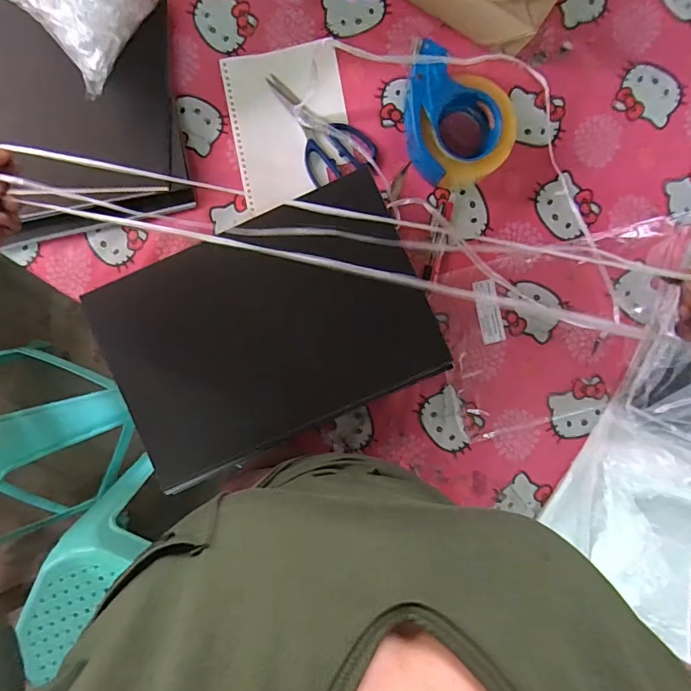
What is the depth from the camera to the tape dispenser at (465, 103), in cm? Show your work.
Edge pixels: (436, 42), (436, 187)
True span across the view ≈ 17.8 cm
Apparent span = 187 - 42 = 145 px
Focal length ≈ 450 px
Distance = focal length · true span / apparent span = 450 · 17.8 / 145 = 55.2 cm
